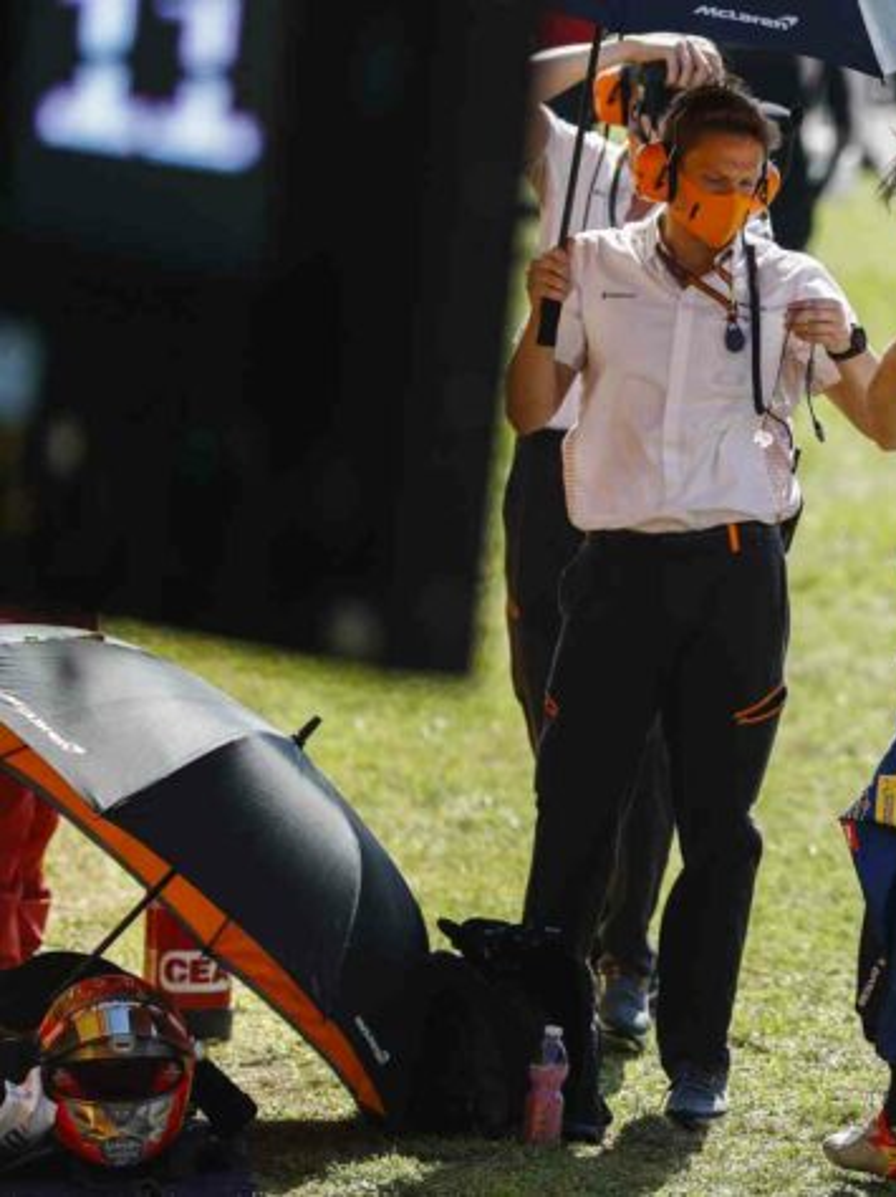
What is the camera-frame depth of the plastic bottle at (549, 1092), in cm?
1269.5
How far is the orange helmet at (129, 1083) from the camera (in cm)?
1171.1
